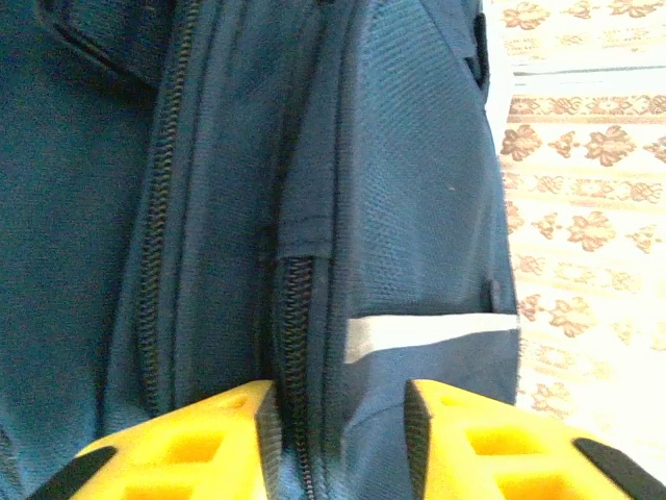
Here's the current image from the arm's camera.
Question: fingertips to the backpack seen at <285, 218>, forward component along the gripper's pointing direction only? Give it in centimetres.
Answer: Around 0.8 centimetres

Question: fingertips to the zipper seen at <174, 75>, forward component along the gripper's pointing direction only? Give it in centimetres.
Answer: Around 1.6 centimetres

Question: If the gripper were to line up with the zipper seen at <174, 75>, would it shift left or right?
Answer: Left

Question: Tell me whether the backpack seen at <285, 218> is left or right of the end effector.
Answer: Left

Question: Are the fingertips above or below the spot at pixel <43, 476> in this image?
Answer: Above

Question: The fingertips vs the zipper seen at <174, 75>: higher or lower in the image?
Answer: Lower

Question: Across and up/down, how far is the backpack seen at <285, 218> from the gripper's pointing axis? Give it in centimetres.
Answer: Left by 1.2 centimetres; up by 4.2 centimetres

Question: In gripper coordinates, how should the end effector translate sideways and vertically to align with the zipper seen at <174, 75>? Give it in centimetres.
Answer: Left by 3.4 centimetres; up by 6.8 centimetres

